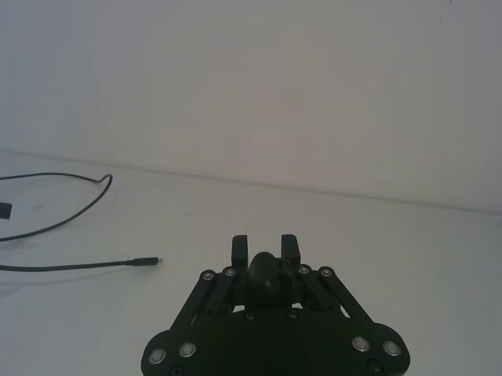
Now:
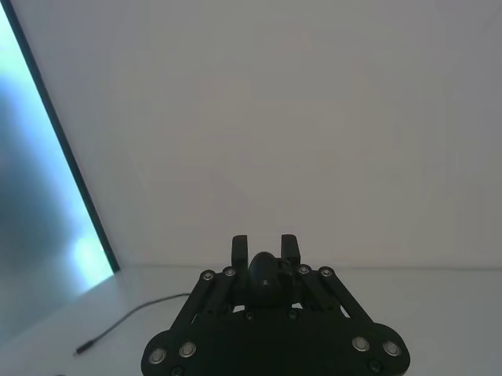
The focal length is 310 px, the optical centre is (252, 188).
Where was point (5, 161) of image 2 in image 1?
out of view
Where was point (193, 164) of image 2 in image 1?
[86, 32]
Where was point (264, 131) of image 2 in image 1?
[177, 13]
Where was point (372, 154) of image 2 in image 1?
[281, 69]
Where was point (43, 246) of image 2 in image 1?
out of view
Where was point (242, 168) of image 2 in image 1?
[145, 51]
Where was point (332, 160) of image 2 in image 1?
[242, 66]
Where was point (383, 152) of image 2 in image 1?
[290, 69]
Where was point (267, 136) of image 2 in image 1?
[180, 20]
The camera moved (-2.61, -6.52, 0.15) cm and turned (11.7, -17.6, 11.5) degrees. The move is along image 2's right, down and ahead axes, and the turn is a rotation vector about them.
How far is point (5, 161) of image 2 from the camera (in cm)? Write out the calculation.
Same point in image 1: out of view, so can't triangulate
Depth by eye ≈ 89.4 cm
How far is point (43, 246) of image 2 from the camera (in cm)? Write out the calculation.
Same point in image 1: out of view, so can't triangulate
Depth by eye ≈ 101.3 cm
